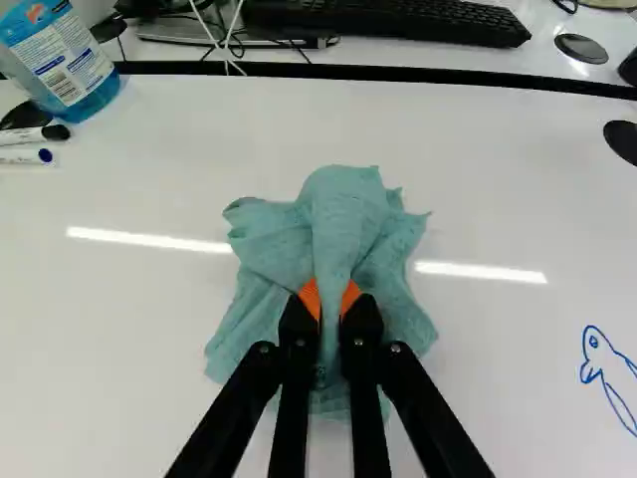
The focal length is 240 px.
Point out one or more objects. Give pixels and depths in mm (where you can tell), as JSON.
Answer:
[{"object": "keyboard", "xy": [387, 17], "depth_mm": 353}, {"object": "blue fish-like drawing", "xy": [608, 373]}, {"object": "green towel", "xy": [343, 234]}]

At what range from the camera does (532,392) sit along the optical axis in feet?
0.58

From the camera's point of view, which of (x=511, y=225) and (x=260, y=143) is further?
(x=260, y=143)

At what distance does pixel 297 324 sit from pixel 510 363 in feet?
0.60

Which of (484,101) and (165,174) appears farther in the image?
(484,101)

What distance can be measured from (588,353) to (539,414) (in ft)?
0.23

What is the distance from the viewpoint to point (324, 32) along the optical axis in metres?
0.36

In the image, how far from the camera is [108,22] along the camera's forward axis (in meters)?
0.41

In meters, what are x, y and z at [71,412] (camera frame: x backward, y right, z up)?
(-0.171, -0.195, -0.125)

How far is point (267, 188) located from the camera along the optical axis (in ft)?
0.85

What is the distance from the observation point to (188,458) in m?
0.08

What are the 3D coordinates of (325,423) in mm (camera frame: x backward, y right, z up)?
(-170, -1, -127)

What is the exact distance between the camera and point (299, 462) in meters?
0.08

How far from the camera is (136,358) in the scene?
7.41 inches

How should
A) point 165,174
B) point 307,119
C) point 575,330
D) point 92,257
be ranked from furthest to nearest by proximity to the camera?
point 307,119, point 165,174, point 92,257, point 575,330

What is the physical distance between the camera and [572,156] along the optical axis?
27.9 cm

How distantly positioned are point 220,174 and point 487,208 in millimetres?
293

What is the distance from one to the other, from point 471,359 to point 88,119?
525 mm
